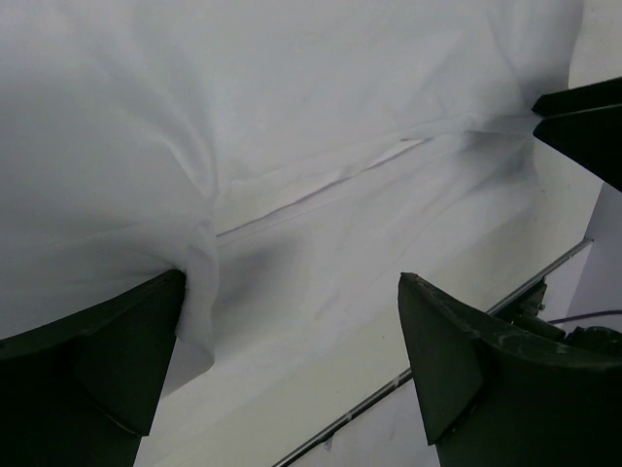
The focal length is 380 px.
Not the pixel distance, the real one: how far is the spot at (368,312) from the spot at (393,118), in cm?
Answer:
Between the spot at (368,312) and the spot at (393,118), the distance is 14.7 centimetres.
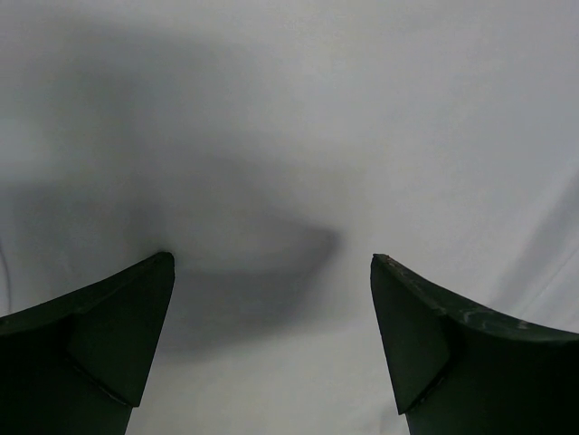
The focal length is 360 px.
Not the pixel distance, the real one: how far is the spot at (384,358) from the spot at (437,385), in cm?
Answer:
Between the spot at (384,358) and the spot at (437,385), the distance is 15.5 centimetres.
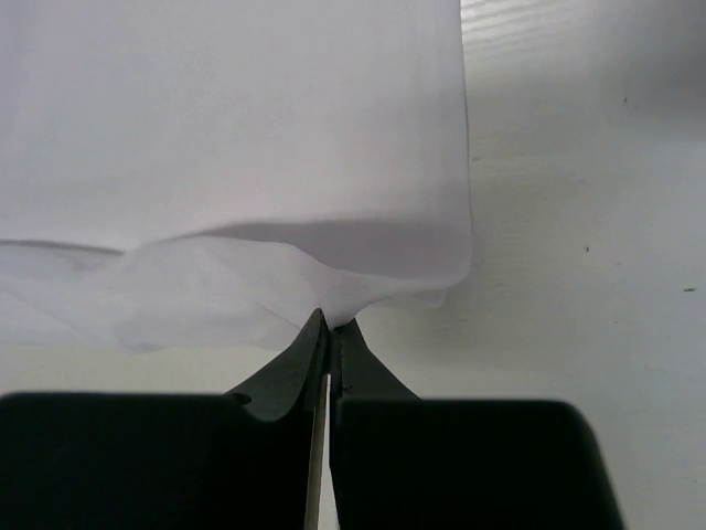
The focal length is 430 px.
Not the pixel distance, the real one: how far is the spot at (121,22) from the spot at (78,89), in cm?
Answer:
Between the spot at (121,22) and the spot at (78,89), the distance is 4.3 centimetres.
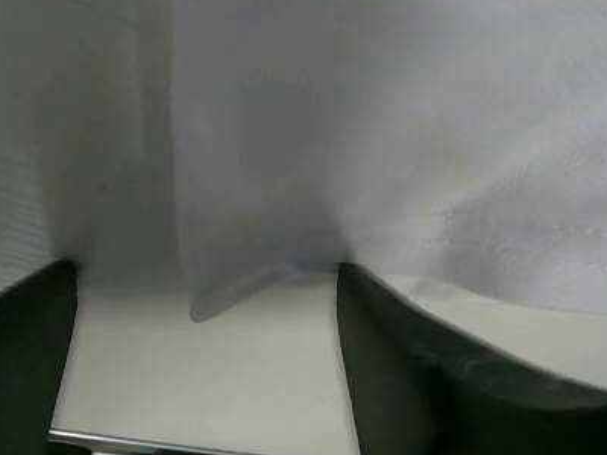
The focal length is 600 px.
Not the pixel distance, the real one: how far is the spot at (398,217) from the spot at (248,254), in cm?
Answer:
Between the spot at (398,217) and the spot at (248,254), the distance is 3.6 centimetres.
